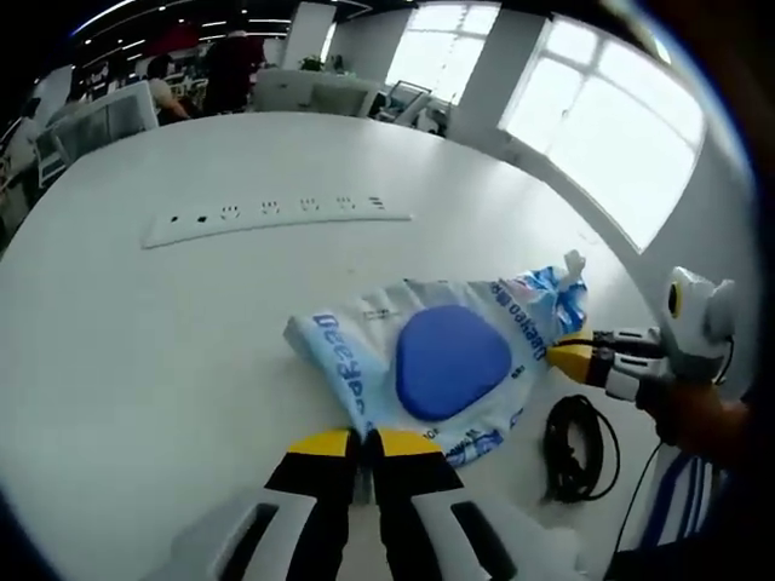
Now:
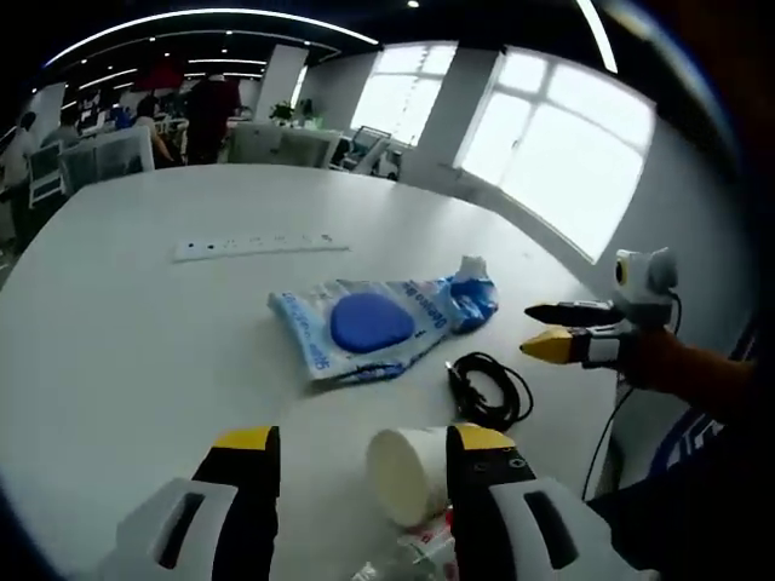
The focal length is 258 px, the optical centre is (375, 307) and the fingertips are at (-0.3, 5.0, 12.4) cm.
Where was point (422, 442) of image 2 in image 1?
out of view
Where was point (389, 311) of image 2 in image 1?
[480, 337]
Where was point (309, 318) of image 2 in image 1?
[361, 363]
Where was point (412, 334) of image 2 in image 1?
[508, 374]
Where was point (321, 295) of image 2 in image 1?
[380, 313]
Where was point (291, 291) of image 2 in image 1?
[330, 310]
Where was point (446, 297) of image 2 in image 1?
[549, 311]
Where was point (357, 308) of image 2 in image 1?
[436, 334]
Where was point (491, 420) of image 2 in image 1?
[567, 495]
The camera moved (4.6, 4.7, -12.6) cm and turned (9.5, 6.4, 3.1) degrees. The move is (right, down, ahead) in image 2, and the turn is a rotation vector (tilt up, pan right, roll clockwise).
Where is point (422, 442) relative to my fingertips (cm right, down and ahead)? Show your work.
In image 1: out of view, so can't triangulate
Estimated depth ≈ 13.3 cm
Right of the camera ≈ 2.7 cm
Down from the camera ≈ 7.8 cm
From the fingertips = (right, down, depth) − fingertips = (2.7, 7.8, 13.3) − (-0.3, 5.0, 12.4) = (3.0, 2.8, 0.9) cm
If I closed now, would that point be between the fingertips? no
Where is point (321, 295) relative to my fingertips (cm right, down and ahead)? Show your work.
In image 1: (380, 313)
Lens distortion: small
Without the rotation = (380, 313) rotated by (-9.5, -6.4, -3.1) degrees = (352, 357)
Disparity in y = 357 − 295 = 62 px
Pixels from centre = 357 − 307 = 50 px
Depth = (focal length × move down − pixels from centre × move ahead) ÷ disparity = (258 × 4.7 − 50 × (-12.6)) ÷ 62 = (1212.6 − (-630)) ÷ 62 = 1842.6 ÷ 62 = 29.7 cm
Right of the camera = (x − centre x) × depth ÷ focal length = (321 − 375) × 29.7 ÷ 258 = -6.2 cm
Down from the camera = (y − centre y) × depth ÷ focal length = (295 − 307) × 29.7 ÷ 258 = -1.4 cm
From the fingertips = (right, down, depth) − fingertips = (-6.2, -1.4, 29.7) − (-0.3, 5.0, 12.4) = (-5.9, -6.4, 17.3) cm
If I closed now, would that point be between the fingertips? no
